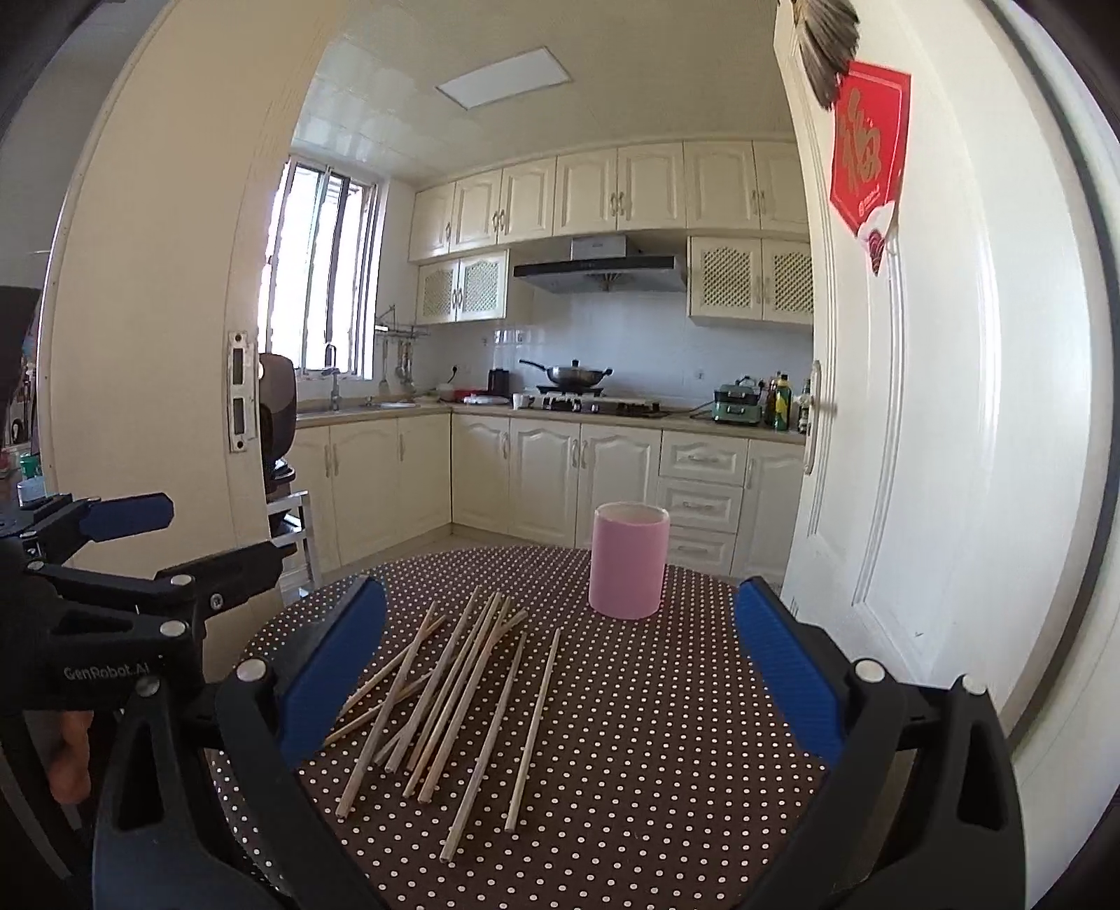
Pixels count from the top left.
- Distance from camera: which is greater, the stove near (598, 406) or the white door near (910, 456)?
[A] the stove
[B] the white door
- A
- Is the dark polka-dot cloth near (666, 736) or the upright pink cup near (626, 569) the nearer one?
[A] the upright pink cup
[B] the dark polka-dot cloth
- B
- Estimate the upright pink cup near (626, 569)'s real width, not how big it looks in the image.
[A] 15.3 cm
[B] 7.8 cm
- B
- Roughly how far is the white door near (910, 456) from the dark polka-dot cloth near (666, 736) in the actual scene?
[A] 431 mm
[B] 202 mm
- A
